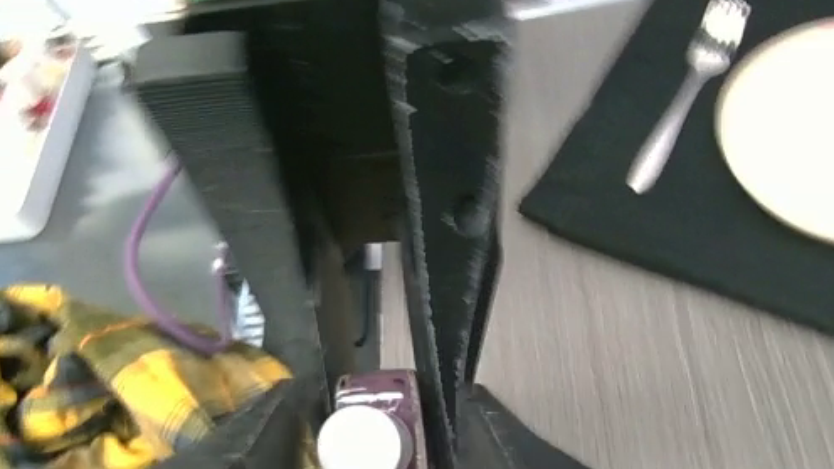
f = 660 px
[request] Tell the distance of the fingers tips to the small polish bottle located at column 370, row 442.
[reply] Approx. 3 centimetres
